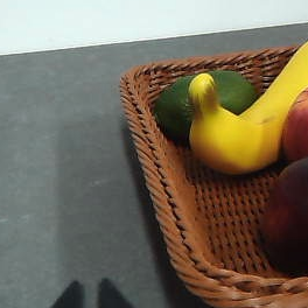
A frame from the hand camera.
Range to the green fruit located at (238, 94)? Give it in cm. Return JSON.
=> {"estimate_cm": 41.3}
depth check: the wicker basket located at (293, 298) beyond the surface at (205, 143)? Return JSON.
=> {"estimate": false}
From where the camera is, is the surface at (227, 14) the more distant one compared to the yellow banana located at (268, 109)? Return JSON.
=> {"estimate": true}
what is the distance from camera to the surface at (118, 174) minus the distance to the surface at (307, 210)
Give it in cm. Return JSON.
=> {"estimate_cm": 14.8}
